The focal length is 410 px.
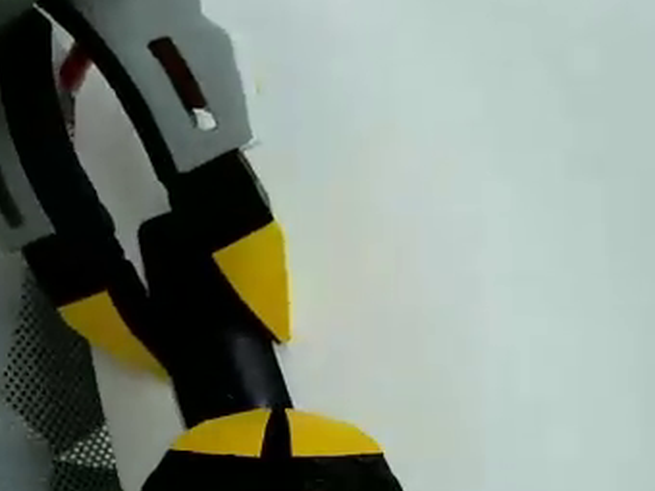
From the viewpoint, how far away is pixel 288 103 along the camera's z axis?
178mm

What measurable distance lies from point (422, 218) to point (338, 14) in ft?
0.397

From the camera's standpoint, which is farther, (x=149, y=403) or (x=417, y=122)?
(x=417, y=122)

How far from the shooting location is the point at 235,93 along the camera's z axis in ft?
0.314

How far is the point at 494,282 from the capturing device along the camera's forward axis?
5.91 inches

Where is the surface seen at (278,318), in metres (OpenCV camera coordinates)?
(-0.016, 0.025, 0.135)

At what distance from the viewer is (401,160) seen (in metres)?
0.167

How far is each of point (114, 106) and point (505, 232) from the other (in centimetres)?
20.1

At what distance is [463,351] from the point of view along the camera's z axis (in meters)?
0.144

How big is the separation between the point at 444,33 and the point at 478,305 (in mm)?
136

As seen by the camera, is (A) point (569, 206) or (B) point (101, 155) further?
(B) point (101, 155)

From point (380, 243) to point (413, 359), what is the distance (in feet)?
0.151

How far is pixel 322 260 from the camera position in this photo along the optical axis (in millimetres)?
157

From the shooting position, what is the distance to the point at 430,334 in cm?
14.7

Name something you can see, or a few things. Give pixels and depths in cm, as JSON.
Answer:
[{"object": "table", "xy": [578, 104], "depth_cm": 16.8}, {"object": "remote", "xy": [228, 384], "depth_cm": 13.2}]

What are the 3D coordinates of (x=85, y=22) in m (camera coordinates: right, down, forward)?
(-0.059, -0.055, 0.077)

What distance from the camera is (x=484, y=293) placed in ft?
0.490

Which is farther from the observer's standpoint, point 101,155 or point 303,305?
point 101,155
